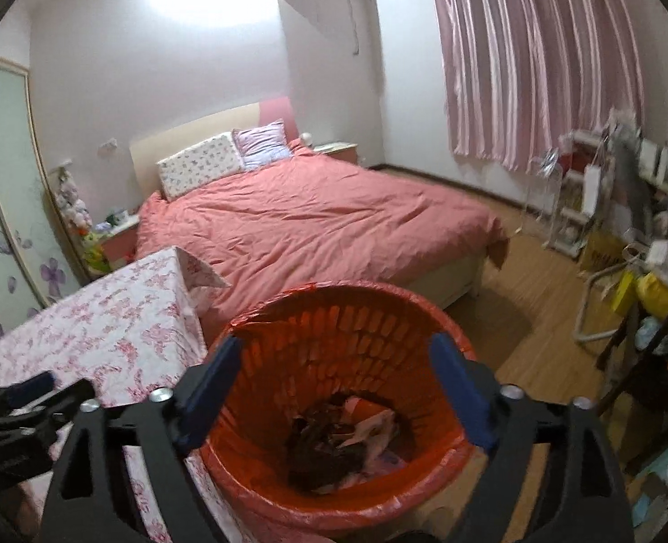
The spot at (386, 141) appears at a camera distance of 2.9 meters.
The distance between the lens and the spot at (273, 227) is 1.1 meters.
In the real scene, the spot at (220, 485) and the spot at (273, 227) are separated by 1.1 meters, point to point.
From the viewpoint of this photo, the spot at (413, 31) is 1.9 meters away.
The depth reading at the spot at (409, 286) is 0.9 meters.
